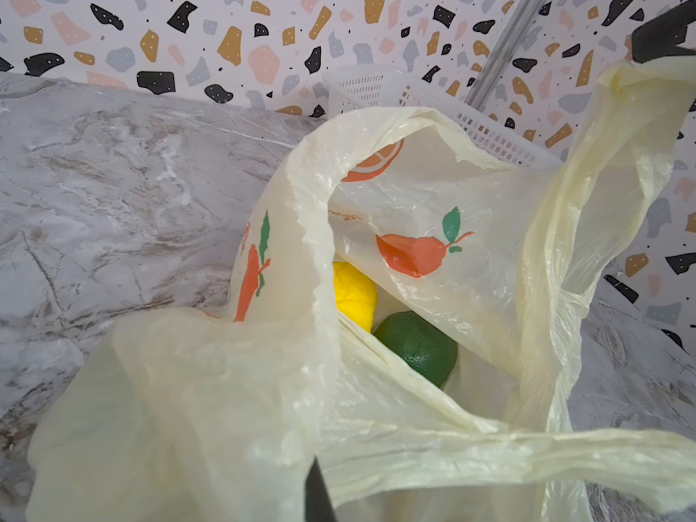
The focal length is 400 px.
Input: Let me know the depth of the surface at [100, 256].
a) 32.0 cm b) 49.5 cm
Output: a
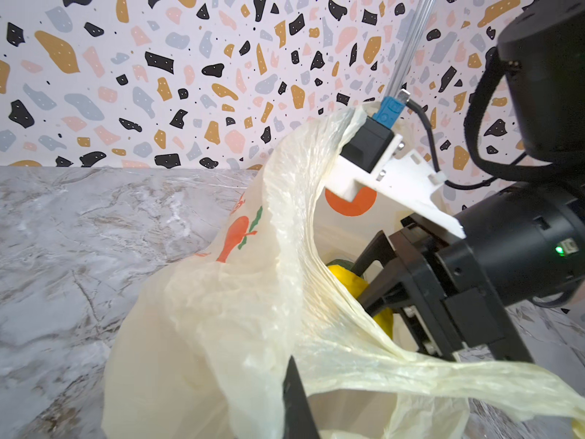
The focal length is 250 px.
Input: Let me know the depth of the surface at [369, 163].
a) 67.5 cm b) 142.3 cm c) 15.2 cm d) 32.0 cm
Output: c
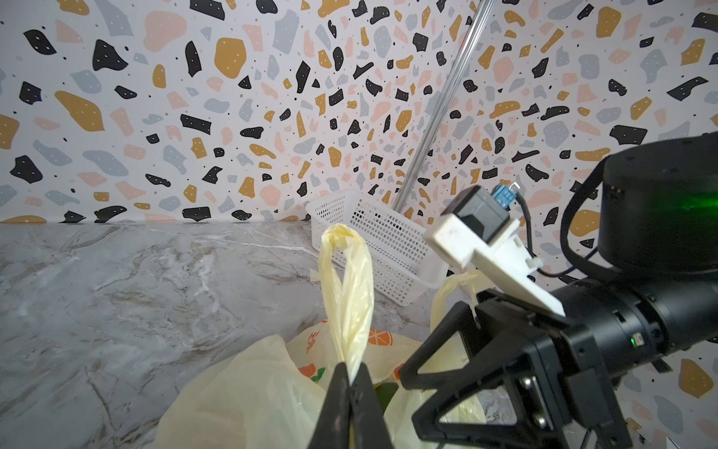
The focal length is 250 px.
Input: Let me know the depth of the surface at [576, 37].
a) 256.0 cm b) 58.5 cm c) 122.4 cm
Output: b
